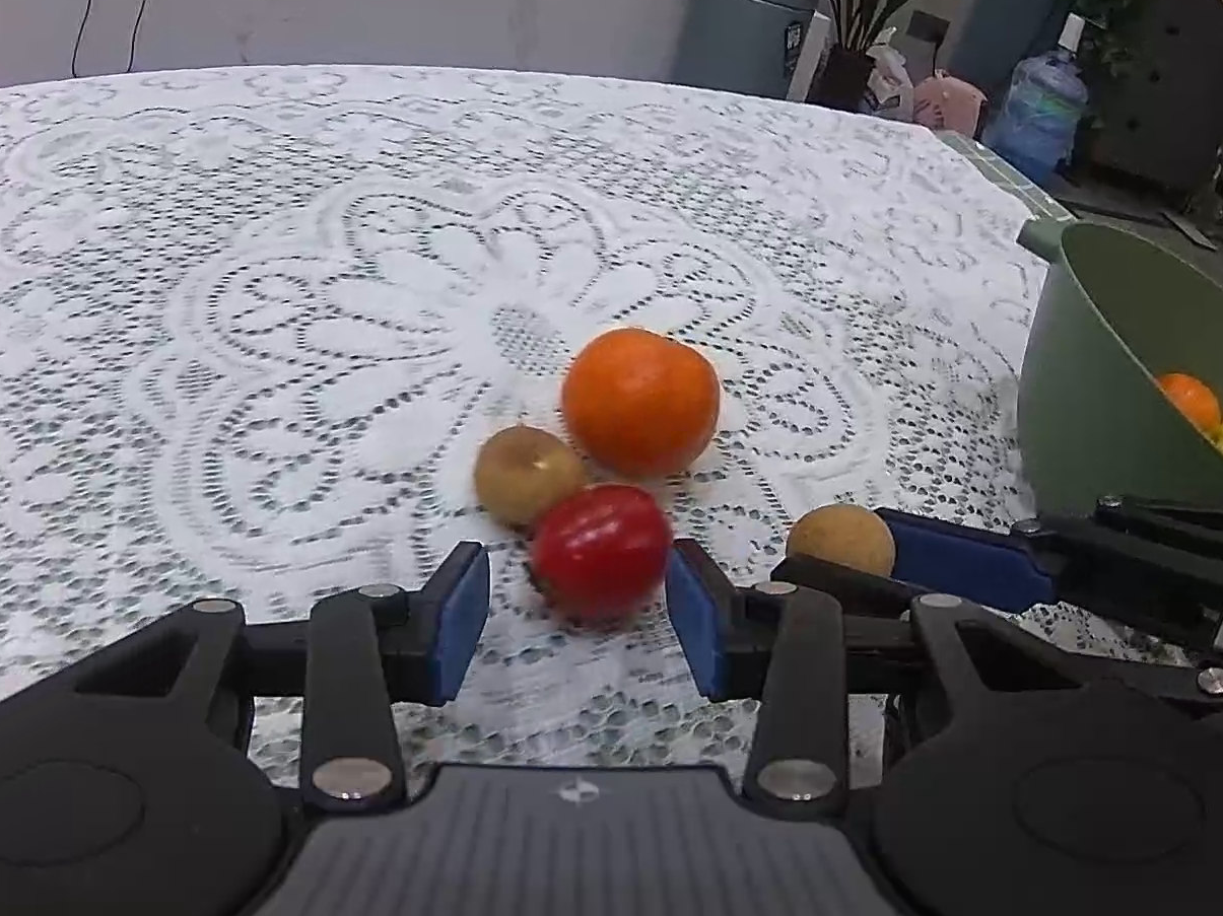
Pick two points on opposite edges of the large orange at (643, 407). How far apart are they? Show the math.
True size ≈ 4.3 cm
Edges: (568, 370), (710, 440)
Size in pixels = √((710 - 568)² + (440 - 370)²) = 158 px
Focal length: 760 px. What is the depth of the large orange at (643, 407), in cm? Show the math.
Depth = focal length · true size / size in pixels = 760 · 4.3 / 158 = 20.7 cm
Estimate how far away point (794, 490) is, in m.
0.23
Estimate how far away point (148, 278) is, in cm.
24.6
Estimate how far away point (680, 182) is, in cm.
38.8
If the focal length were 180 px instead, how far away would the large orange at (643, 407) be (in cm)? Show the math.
Depth = focal length · true size / size in pixels = 180 · 4.3 / 158 = 4.9 cm
